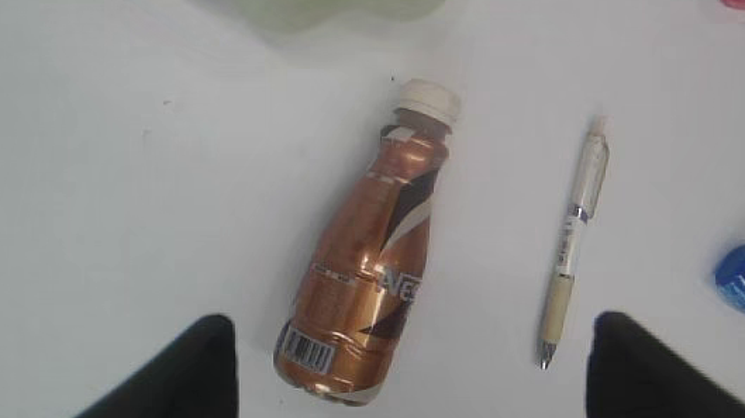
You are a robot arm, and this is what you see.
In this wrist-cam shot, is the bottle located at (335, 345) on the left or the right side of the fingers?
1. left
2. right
1. left
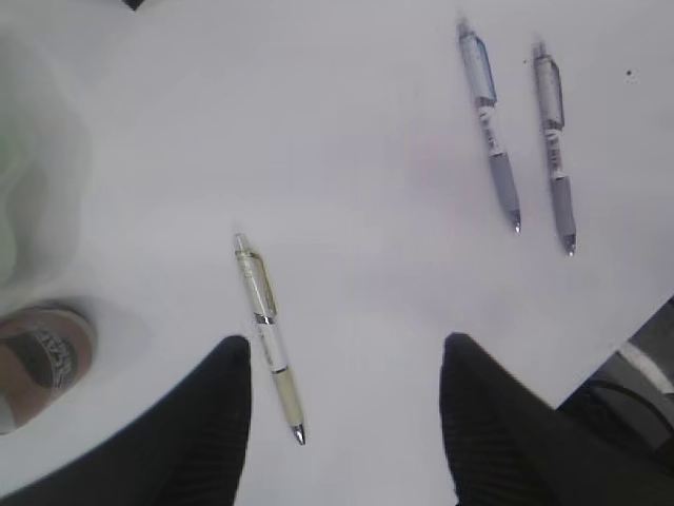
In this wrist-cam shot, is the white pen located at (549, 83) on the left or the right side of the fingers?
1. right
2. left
1. right
